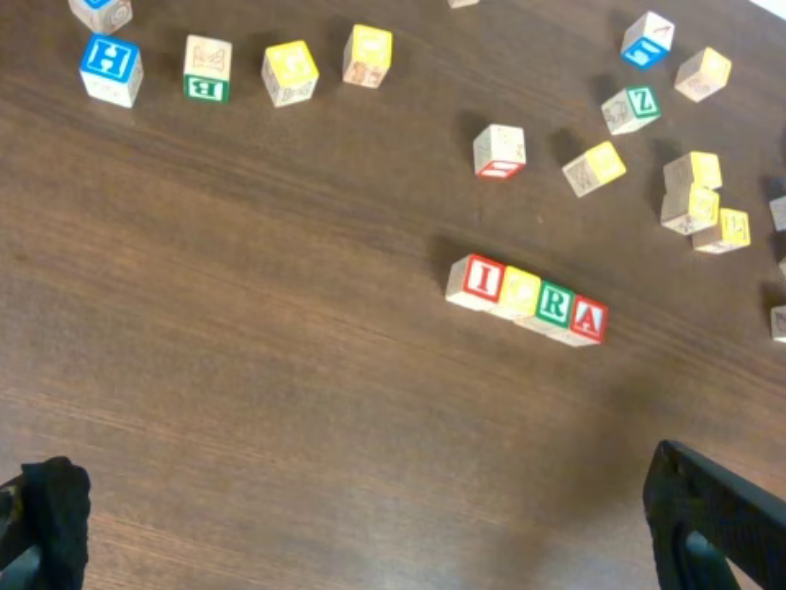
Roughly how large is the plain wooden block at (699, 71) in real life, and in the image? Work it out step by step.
Physical size ≈ 4.1 cm
Endpoints: (688, 60), (718, 90)
Apparent size = √((718 − 688)² + (90 − 60)²) = 42 px
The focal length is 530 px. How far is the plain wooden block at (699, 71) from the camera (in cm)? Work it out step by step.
Distance from the camera = focal length × physical size ÷ apparent size = 530 × 4.1 ÷ 42 = 51.7 cm
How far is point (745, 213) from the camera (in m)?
0.514
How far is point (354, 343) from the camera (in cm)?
38.4
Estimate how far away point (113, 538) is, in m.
0.321
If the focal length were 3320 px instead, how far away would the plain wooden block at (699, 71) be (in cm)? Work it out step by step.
Distance from the camera = focal length × physical size ÷ apparent size = 3320 × 4.1 ÷ 42 = 324.1 cm
